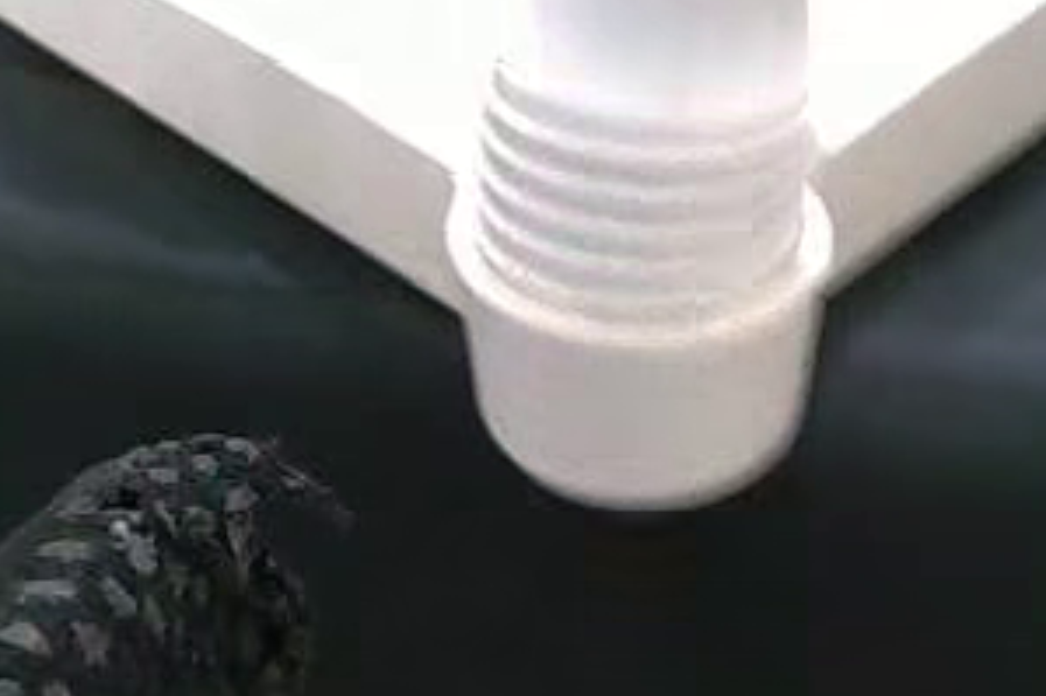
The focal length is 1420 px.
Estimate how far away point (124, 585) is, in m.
0.076
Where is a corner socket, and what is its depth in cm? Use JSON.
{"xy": [645, 334], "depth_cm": 20.0}
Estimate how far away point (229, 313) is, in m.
0.260
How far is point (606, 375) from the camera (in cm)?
20.1
